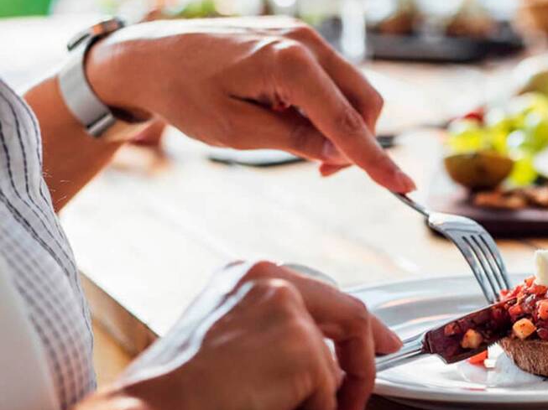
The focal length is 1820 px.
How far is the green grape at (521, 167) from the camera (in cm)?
124.1
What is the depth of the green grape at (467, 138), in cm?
128.1
